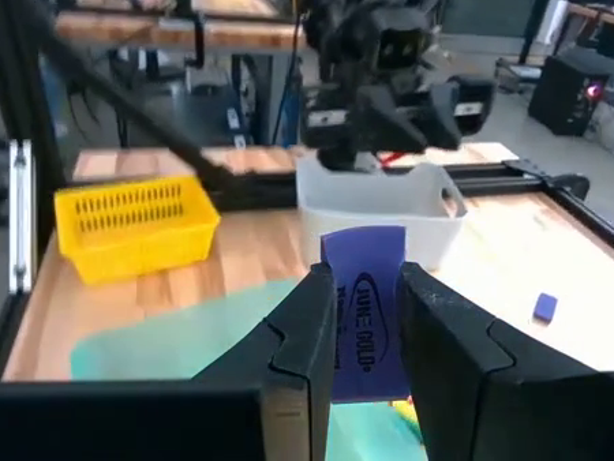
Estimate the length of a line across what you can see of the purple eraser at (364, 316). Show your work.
Real size ~ 3.9 cm
Edges: (362, 228), (367, 400)
Apparent size = sqrt((367 - 362)**2 + (400 - 228)**2) = 172 px
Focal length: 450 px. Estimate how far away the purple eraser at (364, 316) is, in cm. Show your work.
Distance = focal length * real size / apparent size = 450 * 3.9 / 172 = 10.2 cm
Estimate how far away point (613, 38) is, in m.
3.508
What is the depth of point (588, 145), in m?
3.202
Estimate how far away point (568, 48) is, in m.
3.438
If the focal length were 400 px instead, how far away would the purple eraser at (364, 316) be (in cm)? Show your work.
Distance = focal length * real size / apparent size = 400 * 3.9 / 172 = 9.1 cm
